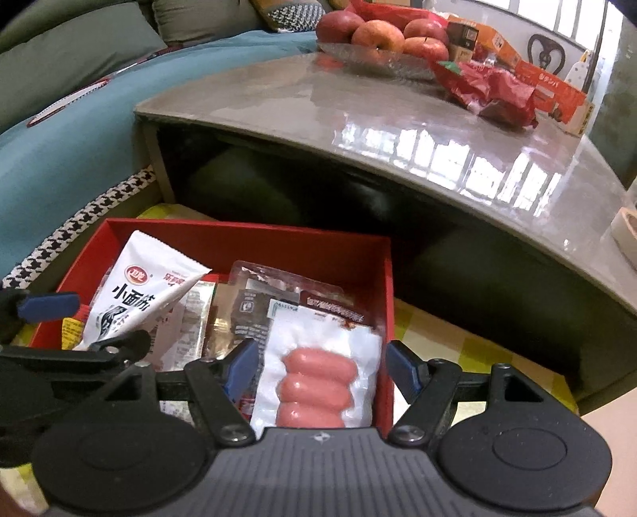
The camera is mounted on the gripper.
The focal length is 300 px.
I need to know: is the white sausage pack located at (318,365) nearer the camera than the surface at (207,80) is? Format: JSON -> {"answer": true}
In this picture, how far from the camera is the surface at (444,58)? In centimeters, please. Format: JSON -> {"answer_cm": 33.5}
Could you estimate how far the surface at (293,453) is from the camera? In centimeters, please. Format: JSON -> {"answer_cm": 5.1}
